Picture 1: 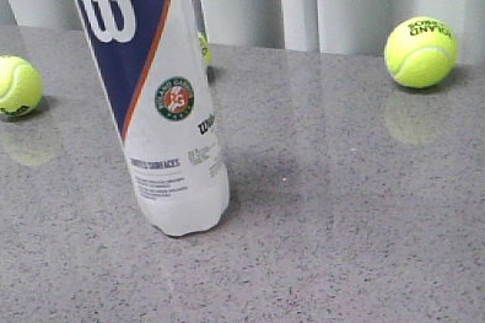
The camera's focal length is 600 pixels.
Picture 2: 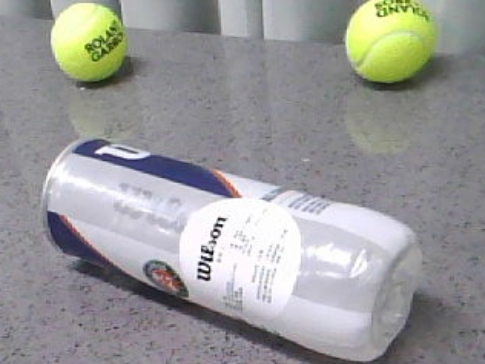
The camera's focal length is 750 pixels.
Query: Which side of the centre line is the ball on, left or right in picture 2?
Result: right
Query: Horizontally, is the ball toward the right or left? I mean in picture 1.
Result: right
